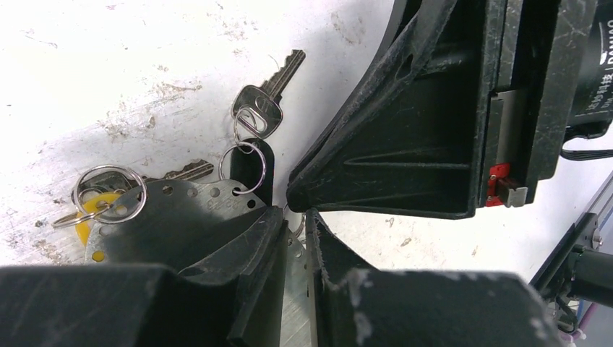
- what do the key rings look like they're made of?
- shiny silvery metal
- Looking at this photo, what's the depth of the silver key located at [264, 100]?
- Approx. 15cm.
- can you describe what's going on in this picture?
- a dark gripper is reaching down over a scuffed surface where some keys on rings are lying. one set has a yellow tag and another has a black one, and there's a flat grey piece with small holes in it near the gripper's fingers. a bulky black tool-like part with a bit of red on it comes in from the upper right.
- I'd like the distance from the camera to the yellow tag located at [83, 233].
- Approx. 12cm.
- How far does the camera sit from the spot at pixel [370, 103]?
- Approx. 12cm.
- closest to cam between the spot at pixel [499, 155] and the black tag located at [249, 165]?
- The spot at pixel [499, 155].
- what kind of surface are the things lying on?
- they're on a white, scuffed flat surface with brownish marks, probably a tabletop.
